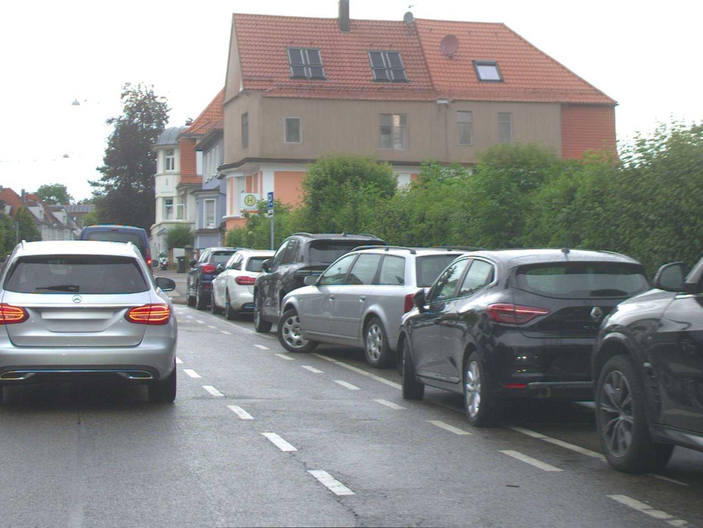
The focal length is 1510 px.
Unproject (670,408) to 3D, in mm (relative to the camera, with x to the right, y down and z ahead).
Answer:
(1882, 848, 8931)

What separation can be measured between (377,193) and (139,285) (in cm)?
2140

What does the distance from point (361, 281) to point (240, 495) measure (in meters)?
11.0

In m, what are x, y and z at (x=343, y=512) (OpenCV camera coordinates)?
(-0.04, 1.29, 7.89)

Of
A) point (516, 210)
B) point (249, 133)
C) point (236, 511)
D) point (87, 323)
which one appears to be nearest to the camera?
point (236, 511)

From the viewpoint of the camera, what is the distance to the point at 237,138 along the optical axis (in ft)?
257

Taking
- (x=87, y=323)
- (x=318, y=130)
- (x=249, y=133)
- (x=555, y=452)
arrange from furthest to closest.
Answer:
(x=249, y=133) → (x=318, y=130) → (x=87, y=323) → (x=555, y=452)

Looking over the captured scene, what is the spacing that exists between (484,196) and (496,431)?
15.1 meters

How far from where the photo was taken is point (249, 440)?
10.7 m

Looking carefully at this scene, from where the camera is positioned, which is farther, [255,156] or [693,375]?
[255,156]

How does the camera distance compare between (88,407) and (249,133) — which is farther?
(249,133)

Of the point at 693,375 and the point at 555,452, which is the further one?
the point at 555,452

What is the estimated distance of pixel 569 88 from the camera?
241ft

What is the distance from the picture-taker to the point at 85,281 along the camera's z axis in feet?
40.2

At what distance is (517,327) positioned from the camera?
1177 cm

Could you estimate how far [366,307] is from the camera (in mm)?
18685

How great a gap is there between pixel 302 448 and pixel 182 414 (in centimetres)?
224

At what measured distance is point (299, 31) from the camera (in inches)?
2893

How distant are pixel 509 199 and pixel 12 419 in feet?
46.1

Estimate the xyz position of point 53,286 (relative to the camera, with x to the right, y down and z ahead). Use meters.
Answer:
(-2.45, 0.18, 12.34)

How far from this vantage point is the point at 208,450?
1001 centimetres

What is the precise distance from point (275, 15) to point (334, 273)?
5585cm

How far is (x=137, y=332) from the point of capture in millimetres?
12329
